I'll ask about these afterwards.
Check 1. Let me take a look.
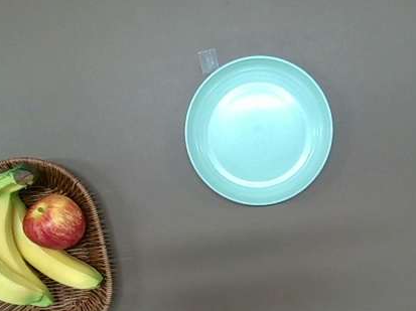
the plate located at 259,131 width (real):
20 centimetres
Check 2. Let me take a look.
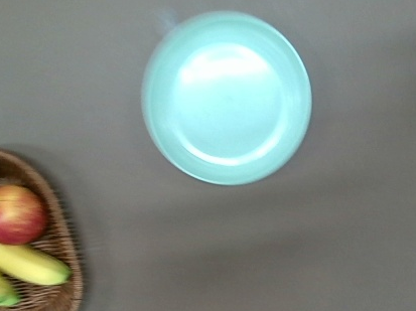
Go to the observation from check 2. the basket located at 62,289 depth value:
54 centimetres
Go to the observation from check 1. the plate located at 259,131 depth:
54 centimetres
